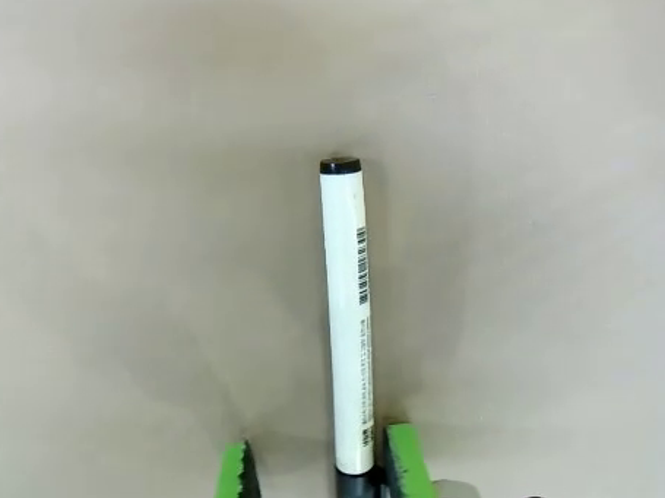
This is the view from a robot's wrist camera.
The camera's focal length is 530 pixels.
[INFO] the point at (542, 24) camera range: 11.5 cm.
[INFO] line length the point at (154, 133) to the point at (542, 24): 10.0 cm.
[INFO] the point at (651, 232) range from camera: 13.1 cm.
